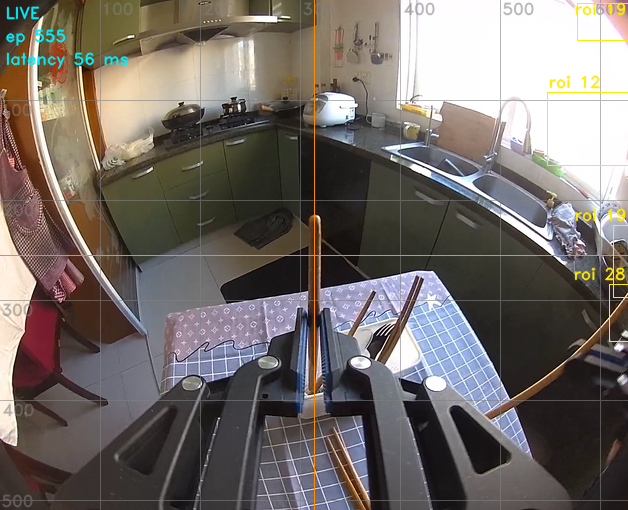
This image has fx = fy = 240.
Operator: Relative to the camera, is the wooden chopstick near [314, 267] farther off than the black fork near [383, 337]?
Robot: no
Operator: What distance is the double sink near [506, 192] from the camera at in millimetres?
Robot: approx. 799 millimeters
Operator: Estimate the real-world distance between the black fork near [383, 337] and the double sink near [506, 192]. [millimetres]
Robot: approx. 1030 millimeters
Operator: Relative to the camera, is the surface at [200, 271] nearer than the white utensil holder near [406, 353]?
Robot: no
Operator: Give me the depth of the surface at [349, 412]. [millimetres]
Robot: approx. 68 millimeters
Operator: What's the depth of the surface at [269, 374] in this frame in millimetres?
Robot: approx. 73 millimeters
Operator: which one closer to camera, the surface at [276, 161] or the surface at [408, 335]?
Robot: the surface at [408, 335]
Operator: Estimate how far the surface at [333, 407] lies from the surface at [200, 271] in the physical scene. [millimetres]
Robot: approx. 1659 millimeters
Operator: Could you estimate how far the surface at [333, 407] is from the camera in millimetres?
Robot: approx. 67 millimeters
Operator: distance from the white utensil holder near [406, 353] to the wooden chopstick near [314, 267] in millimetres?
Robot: approx. 193 millimeters
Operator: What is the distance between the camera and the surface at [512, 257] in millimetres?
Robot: approx. 581 millimeters
